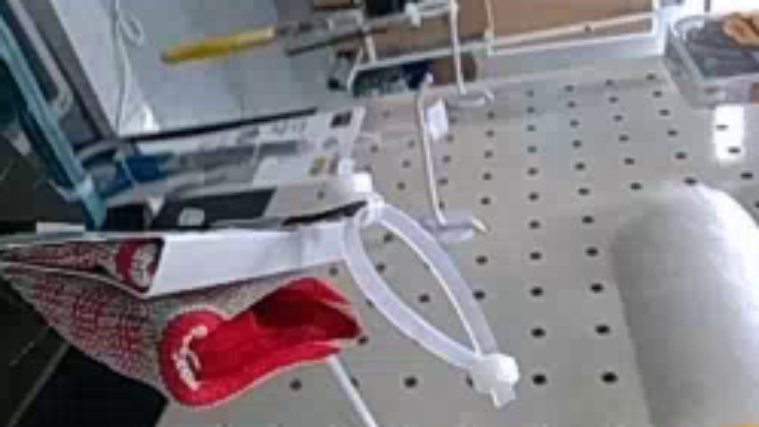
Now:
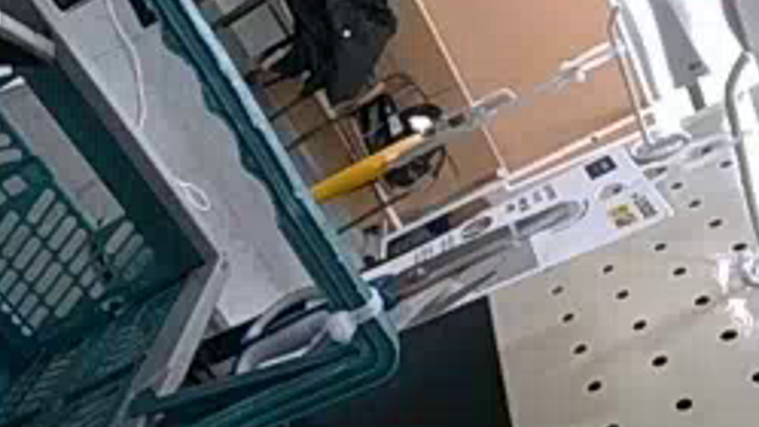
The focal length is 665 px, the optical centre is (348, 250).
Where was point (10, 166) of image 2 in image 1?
out of view
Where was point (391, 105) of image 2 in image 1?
out of view
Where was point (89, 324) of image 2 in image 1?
out of view
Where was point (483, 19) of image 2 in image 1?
out of view
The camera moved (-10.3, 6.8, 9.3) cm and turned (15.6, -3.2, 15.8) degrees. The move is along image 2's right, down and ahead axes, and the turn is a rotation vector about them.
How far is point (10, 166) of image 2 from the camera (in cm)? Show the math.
Same point in image 1: out of view, so can't triangulate
Depth by eye ≈ 35.0 cm
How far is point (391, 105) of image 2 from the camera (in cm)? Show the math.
Same point in image 1: out of view, so can't triangulate
Depth by eye ≈ 322.3 cm
